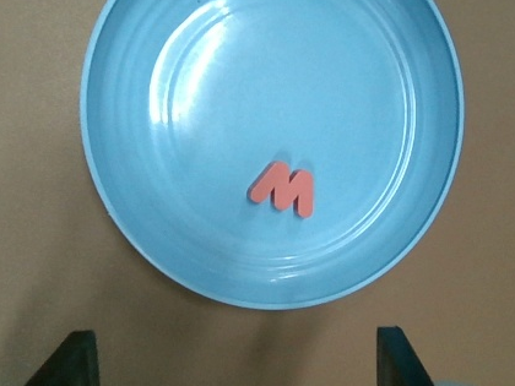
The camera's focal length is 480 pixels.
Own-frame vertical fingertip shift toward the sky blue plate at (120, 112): up
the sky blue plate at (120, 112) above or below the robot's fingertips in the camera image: above
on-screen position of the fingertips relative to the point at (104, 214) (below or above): below
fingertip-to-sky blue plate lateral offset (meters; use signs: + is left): 0.061
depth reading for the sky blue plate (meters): 0.229
